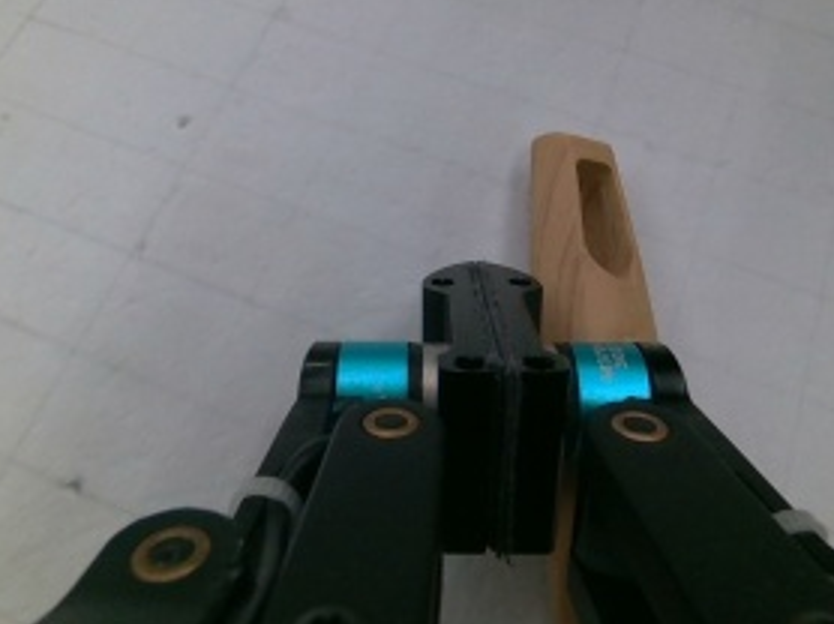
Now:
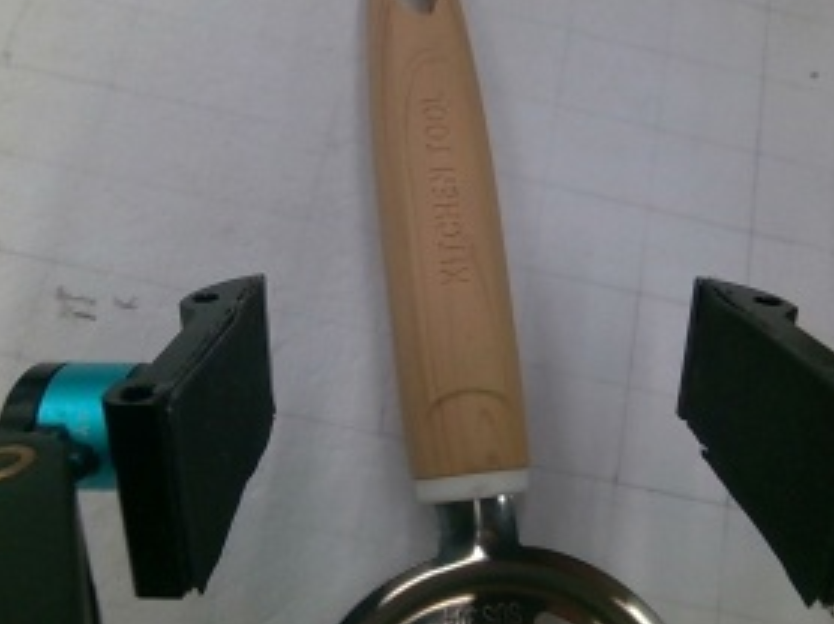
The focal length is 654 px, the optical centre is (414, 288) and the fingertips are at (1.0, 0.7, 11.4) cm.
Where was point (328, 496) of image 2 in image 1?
out of view
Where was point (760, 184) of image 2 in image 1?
out of view
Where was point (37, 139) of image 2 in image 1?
[153, 355]
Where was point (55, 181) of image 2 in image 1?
[164, 413]
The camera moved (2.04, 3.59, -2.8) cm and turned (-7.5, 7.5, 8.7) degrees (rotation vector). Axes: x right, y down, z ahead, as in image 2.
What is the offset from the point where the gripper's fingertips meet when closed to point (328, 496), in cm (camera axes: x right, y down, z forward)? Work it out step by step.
In image 1: out of view, so can't triangulate
Depth by eye ~ 12.5 cm
Right of the camera = (x - centre x) * depth / focal length = (328 - 414) * 12.5 / 654 = -1.6 cm
Down from the camera = (y - centre y) * depth / focal length = (496 - 288) * 12.5 / 654 = 4.0 cm
Offset = (right, down, depth) - fingertips = (-1.6, 4.0, 12.5) - (1.0, 0.7, 11.4) = (-2.6, 3.3, 1.1) cm
Between the fingers? no
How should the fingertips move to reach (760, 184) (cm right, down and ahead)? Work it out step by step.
In image 1: out of view, so can't triangulate
Depth by eye ~ 14.8 cm
Right of the camera = (x - centre x) * depth / focal length = (760 - 414) * 14.8 / 654 = 7.8 cm
Down from the camera = (y - centre y) * depth / focal length = (184 - 288) * 14.8 / 654 = -2.4 cm
Offset = (right, down, depth) - fingertips = (7.8, -2.4, 14.8) - (1.0, 0.7, 11.4) = (6.8, -3.1, 3.4) cm
Between the fingers? no
